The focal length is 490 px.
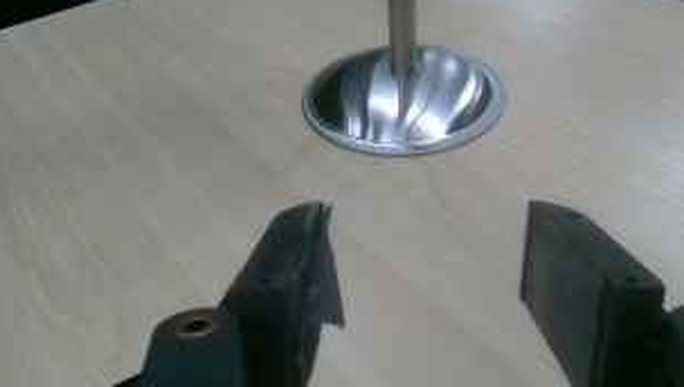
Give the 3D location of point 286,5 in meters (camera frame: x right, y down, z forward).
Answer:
(-0.053, -0.185, 0.491)

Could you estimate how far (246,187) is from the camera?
30.6 cm

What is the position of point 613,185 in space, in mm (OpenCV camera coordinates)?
(160, -5, 276)

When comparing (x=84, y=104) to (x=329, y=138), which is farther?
(x=84, y=104)

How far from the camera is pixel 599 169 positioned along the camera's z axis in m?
0.286

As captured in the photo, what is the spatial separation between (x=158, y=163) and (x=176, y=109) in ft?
0.205

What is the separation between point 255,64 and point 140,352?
258 millimetres

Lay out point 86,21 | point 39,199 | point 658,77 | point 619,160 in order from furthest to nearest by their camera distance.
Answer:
point 86,21 > point 658,77 > point 39,199 > point 619,160

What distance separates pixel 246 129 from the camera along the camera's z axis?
1.151 feet

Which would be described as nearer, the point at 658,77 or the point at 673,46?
the point at 658,77

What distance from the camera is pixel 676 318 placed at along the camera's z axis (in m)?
0.063

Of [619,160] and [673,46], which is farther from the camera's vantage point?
[673,46]

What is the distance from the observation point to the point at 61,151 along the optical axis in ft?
1.156

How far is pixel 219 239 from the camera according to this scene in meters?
0.278

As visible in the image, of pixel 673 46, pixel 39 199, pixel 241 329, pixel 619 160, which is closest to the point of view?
pixel 241 329

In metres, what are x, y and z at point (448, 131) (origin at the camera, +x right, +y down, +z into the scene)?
(0.071, -0.041, 0.318)

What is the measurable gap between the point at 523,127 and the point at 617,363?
0.906 ft

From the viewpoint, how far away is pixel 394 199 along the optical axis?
0.287 meters

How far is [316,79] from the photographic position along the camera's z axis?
1.233ft

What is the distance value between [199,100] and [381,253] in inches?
8.13

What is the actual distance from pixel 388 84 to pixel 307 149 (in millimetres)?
80

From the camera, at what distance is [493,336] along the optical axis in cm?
21.7

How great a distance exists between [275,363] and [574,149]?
0.284m
